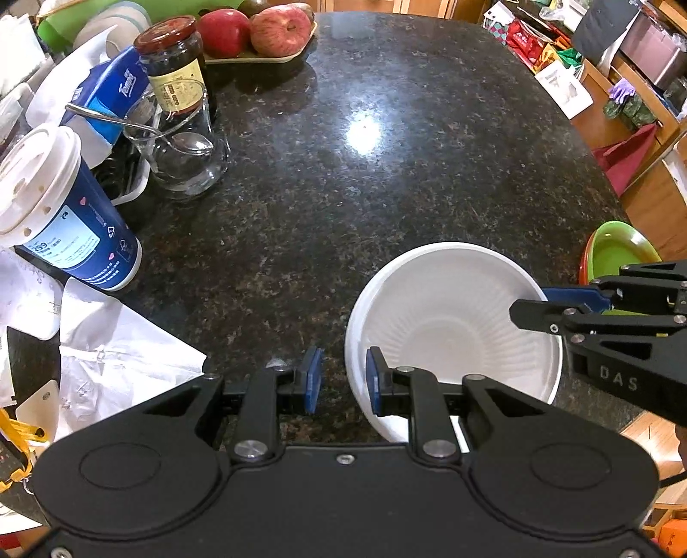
What's the depth to the dark table located at (386, 150)? Give it in mm. approx. 320 mm
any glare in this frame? Yes, there's a bright light reflection on the shiny dark countertop.
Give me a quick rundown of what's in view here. A dark speckled countertop with a white bowl near the black gripper fingers, and another black robot arm marked DAS reaching in from the right. On the left there's a blue and white paper cup with a lid, a glass with a spoon in it, a dark jar and some crumpled white paper. Red fruit sits on a dish at the top, and there's household clutter in the top right corner.
